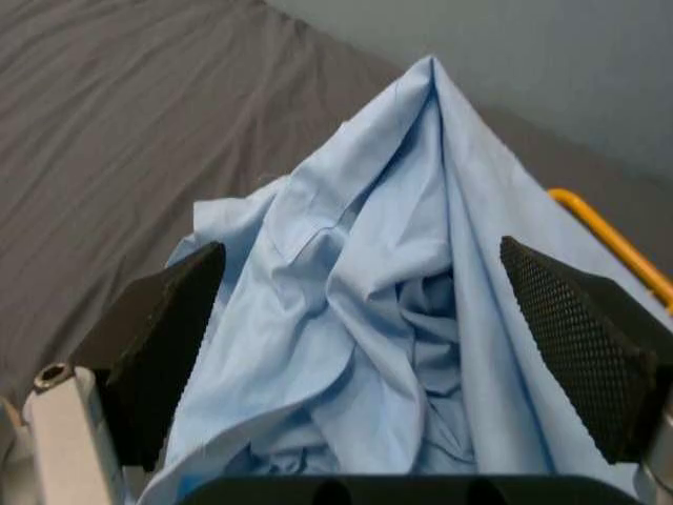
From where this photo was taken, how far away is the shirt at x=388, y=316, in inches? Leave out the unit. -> 8.1
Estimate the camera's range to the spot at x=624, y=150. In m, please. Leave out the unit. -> 0.425
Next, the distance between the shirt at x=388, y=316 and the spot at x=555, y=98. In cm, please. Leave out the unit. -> 40.3
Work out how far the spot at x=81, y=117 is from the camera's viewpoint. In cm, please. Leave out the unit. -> 50.1
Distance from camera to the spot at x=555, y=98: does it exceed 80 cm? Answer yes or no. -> No.
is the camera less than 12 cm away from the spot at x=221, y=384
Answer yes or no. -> No.
